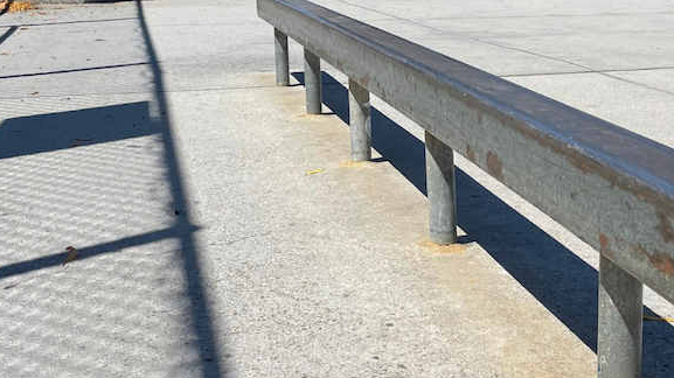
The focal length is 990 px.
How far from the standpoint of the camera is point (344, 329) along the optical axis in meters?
2.86

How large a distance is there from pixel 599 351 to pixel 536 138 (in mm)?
490

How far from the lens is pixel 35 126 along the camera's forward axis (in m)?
5.72

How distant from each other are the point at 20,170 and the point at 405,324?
99.7 inches

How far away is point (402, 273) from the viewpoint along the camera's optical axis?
325cm

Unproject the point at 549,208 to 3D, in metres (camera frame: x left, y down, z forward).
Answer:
(-0.47, 0.04, 2.17)

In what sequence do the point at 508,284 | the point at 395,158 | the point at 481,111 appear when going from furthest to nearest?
the point at 395,158 > the point at 508,284 > the point at 481,111

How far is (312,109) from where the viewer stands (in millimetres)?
5762

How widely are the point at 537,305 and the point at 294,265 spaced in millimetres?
866

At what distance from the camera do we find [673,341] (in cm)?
268

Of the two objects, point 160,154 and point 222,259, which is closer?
point 222,259

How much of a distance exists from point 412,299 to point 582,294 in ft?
1.70

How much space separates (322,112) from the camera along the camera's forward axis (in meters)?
5.86

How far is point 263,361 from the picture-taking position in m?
2.68

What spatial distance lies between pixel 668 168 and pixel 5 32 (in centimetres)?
955

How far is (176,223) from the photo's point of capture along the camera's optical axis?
3900 millimetres

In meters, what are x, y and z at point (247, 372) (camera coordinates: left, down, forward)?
(0.22, 0.46, 2.62)

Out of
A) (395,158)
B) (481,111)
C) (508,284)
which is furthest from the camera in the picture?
(395,158)

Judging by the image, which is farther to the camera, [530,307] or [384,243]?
[384,243]

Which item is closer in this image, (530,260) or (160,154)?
(530,260)

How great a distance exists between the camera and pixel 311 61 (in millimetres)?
5613

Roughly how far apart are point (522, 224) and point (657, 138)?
1.40m

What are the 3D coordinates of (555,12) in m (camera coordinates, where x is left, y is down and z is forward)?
(-2.61, -2.12, 11.62)
